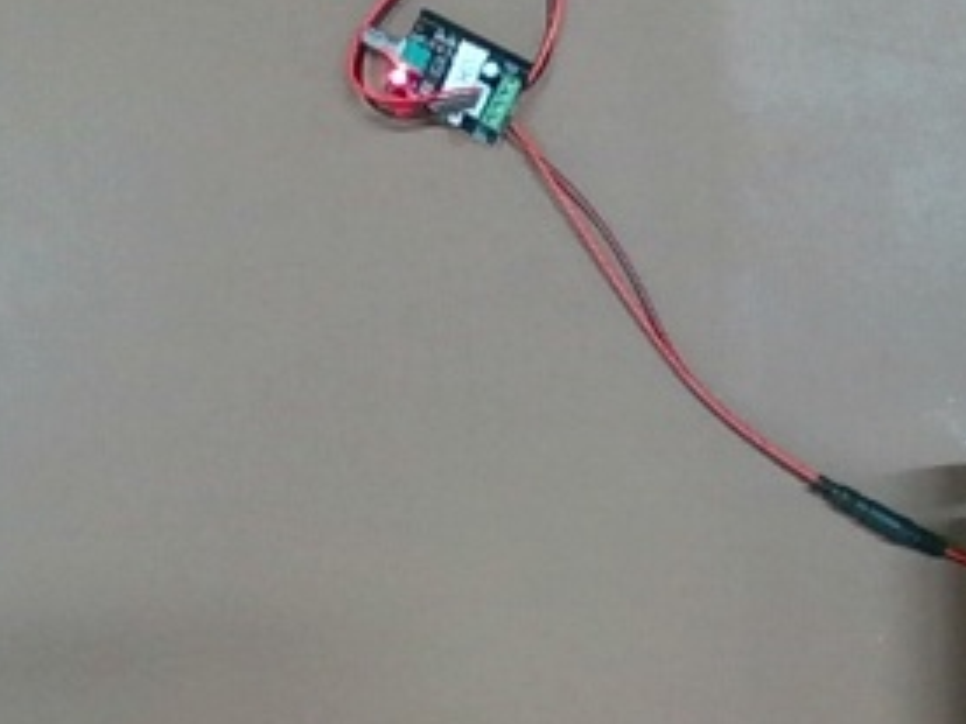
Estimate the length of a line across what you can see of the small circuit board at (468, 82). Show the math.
Physical span ≈ 4.8 cm
Edge pixels: (404, 49), (513, 106)
Span in the image = sqrt((513 - 404)^2 + (106 - 49)^2) = 123 px
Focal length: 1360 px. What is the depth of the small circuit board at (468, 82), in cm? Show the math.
Depth = focal length * physical span / span in the image = 1360 * 4.8 / 123 = 53.1 cm
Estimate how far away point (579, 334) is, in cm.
55.2
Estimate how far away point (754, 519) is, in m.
0.560
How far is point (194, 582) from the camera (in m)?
0.572
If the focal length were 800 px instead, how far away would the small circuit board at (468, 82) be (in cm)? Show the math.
Depth = focal length * physical span / span in the image = 800 * 4.8 / 123 = 31.2 cm
